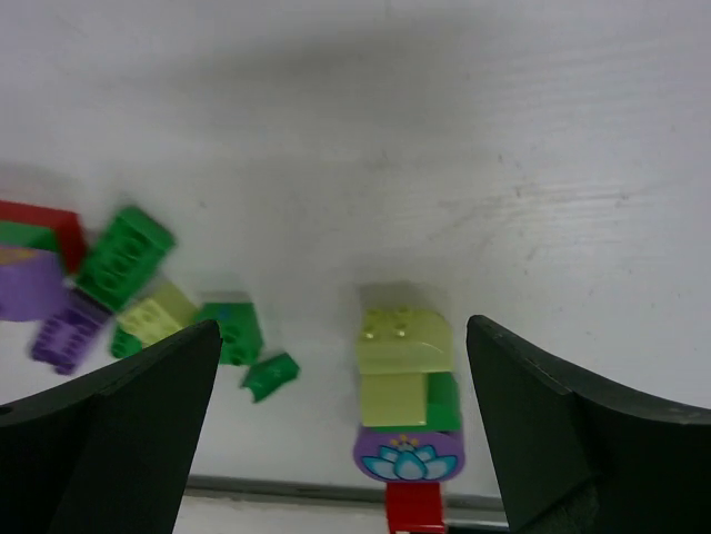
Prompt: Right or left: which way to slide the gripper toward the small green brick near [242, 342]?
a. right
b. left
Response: b.

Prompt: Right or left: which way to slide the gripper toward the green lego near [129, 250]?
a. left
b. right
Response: a.

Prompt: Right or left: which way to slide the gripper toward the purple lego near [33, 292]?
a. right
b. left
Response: b.

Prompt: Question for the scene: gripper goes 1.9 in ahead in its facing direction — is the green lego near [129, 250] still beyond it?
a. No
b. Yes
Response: b.

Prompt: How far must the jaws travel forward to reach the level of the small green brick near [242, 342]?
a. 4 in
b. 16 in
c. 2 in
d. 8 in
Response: c.

